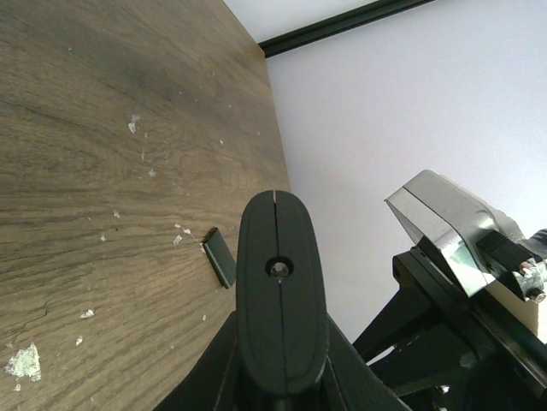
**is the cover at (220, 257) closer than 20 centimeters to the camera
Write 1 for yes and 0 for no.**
0

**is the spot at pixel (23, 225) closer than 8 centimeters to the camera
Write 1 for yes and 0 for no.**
0

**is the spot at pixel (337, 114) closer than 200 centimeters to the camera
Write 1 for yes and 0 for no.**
1

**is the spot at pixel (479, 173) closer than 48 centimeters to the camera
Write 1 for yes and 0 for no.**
0

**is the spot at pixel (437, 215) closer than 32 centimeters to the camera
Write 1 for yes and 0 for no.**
1

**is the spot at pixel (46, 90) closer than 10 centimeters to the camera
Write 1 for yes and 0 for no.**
0

